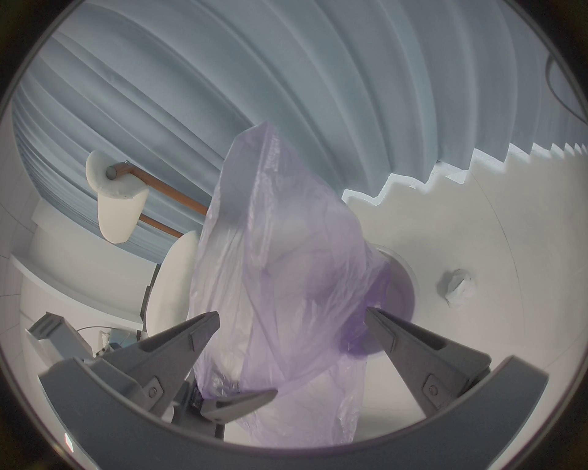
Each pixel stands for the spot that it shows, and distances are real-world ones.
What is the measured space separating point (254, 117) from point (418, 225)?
59.4 cm

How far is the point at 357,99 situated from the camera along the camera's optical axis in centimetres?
30.8

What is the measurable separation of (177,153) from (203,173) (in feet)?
0.446

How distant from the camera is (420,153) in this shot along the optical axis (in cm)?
38.6

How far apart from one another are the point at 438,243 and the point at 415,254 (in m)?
0.084

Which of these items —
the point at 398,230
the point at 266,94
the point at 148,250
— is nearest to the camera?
the point at 266,94

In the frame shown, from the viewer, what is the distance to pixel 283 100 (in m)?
0.343

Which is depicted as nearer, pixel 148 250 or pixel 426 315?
pixel 426 315

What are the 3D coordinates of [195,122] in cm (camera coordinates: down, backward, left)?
(-30.4, -32.5, 26.3)

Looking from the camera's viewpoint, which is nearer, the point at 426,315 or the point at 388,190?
the point at 426,315

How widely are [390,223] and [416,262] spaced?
17.0cm

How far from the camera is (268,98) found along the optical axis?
0.324 meters

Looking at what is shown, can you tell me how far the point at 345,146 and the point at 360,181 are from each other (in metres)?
0.162

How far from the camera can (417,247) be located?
429 millimetres

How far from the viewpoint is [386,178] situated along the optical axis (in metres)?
0.538

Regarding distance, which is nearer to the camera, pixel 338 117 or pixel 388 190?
pixel 338 117

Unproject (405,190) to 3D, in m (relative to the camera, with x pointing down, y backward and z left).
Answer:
(-0.175, -0.522, -0.433)

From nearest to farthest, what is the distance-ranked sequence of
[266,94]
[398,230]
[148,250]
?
[266,94] → [398,230] → [148,250]

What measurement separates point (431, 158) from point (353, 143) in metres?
0.295

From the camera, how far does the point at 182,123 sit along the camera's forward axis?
0.307 metres

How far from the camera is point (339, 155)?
0.472 metres

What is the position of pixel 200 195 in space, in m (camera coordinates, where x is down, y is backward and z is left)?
(-0.198, -0.697, 0.457)

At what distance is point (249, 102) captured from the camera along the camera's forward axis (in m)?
0.306
